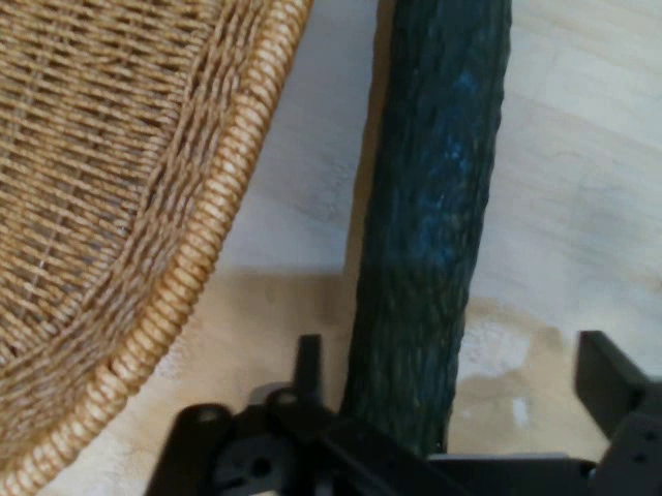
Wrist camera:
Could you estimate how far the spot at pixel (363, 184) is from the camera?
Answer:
Measured from the camera, the spot at pixel (363, 184) is 21.7cm away.
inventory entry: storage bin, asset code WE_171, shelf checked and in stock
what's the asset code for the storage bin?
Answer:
it's WE_171
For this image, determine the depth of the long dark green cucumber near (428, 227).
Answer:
The long dark green cucumber near (428, 227) lies at roughly 18.6cm from the camera.
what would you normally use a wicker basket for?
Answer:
it's normally used for holding or carrying things like fruit, bread or veg.
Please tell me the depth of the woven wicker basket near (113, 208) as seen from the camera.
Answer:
From where the picture was taken, the woven wicker basket near (113, 208) is about 21.1cm away.
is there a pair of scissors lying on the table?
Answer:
no, there aren't any scissors in view.
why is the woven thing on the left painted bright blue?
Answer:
it isn't blue, it's a tan, straw-like colour.
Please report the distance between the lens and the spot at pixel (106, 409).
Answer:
The spot at pixel (106, 409) has a depth from the camera of 13.8cm.
